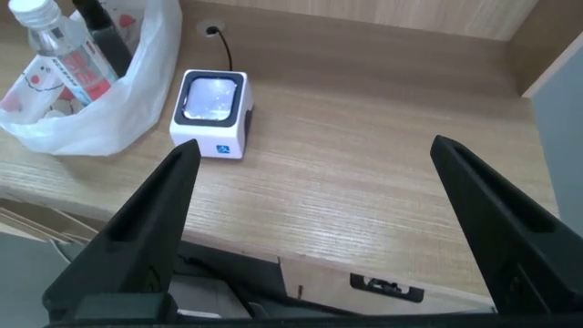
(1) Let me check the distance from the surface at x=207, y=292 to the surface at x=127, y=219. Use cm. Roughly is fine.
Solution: about 102 cm
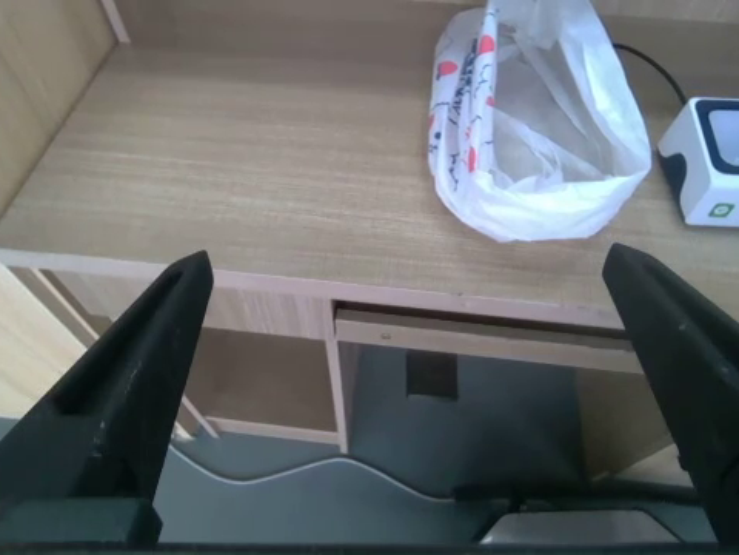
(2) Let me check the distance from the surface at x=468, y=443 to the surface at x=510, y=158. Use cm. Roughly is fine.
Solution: about 73 cm
